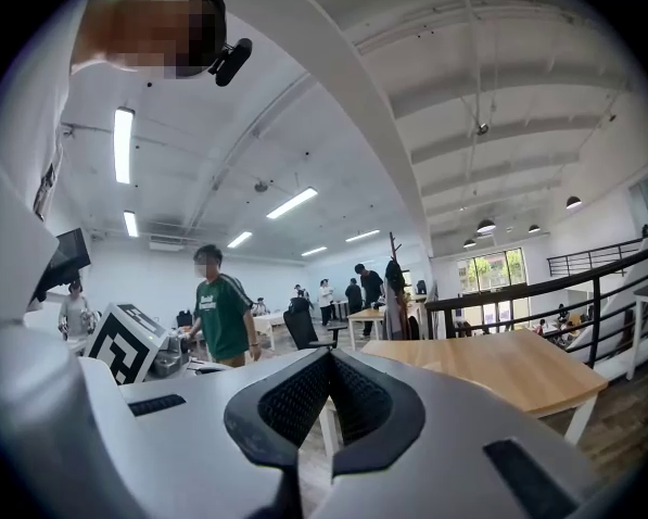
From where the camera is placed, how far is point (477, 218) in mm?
4850

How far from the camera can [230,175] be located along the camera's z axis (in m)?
2.77

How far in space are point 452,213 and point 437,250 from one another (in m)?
1.80

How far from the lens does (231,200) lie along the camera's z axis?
350.7 cm

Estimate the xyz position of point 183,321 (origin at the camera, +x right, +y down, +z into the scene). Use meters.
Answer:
(-3.854, 1.655, 3.521)

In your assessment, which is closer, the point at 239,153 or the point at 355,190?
the point at 239,153

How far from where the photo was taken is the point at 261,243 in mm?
5886

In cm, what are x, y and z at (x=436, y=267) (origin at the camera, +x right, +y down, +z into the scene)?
(477.8, 30.8, 604.4)

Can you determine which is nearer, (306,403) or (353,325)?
(306,403)

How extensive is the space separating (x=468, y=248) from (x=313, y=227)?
6.32 meters

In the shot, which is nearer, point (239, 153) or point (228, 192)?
point (239, 153)

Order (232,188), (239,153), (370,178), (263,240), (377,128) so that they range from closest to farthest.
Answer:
(377,128) → (239,153) → (232,188) → (370,178) → (263,240)

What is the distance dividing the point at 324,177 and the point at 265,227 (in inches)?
109.46

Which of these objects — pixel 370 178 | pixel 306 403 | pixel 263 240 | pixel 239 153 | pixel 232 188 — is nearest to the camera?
pixel 306 403

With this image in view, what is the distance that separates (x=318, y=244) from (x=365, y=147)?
13.977 feet

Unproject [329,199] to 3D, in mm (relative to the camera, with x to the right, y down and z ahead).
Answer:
(139, -1621, 4249)

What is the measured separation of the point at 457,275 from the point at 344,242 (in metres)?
4.89

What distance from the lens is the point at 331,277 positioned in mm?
6115

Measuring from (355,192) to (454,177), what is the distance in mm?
2823

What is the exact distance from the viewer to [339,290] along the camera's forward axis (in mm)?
5701

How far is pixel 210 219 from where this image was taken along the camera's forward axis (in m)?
4.05

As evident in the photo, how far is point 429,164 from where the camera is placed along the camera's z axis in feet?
10.03

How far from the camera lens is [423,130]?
7.368 ft
